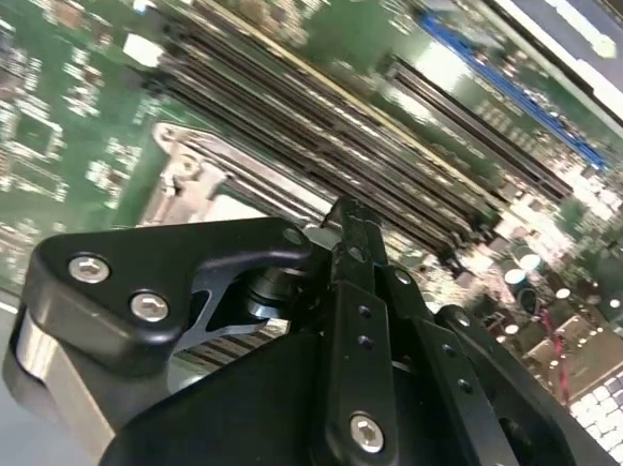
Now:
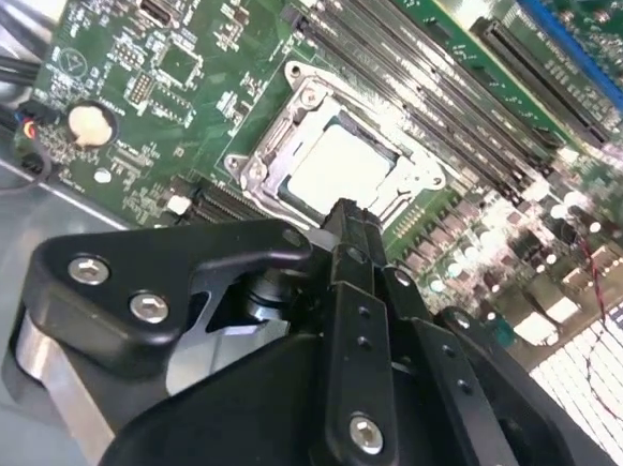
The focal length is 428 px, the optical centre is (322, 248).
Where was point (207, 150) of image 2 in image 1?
[89, 224]
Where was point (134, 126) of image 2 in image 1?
[3, 203]
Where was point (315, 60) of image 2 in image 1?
[189, 120]
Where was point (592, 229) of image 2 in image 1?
[559, 296]
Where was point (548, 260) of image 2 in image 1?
[508, 331]
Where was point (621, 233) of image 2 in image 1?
[599, 297]
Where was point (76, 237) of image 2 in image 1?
on the gripper
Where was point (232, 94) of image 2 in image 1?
[101, 164]
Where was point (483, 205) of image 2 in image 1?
[423, 269]
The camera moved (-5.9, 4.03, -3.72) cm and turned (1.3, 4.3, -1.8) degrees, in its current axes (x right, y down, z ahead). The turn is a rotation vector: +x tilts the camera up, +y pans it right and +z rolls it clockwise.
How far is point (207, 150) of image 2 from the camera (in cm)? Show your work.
In image 1: (89, 224)
Lens distortion: small
Without the rotation = (89, 224) rotated by (-1.3, -4.3, 1.8) degrees = (47, 225)
Parallax in x = 47 - 207 = -160 px
Pixels from centre = 47 - 322 = -275 px
Depth = (focal length · move right - pixels from centre · move ahead) / parallax = (428 · (-5.9) - (-275) · (-3.72)) / (-160) = (-2525.2 - 1023) / (-160) = -3548.2 / (-160) = 22.2 cm
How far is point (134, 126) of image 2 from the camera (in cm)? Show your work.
In image 1: (3, 203)
Lens distortion: small
Without the rotation = (3, 203) rotated by (-1.3, -4.3, 1.8) degrees = (-48, 199)
Parallax in x = -48 - 134 = -182 px
Pixels from centre = -48 - 322 = -370 px
Depth = (focal length · move right - pixels from centre · move ahead) / parallax = (428 · (-5.9) - (-370) · (-3.72)) / (-182) = (-2525.2 - 1376.4) / (-182) = -3901.6 / (-182) = 21.4 cm
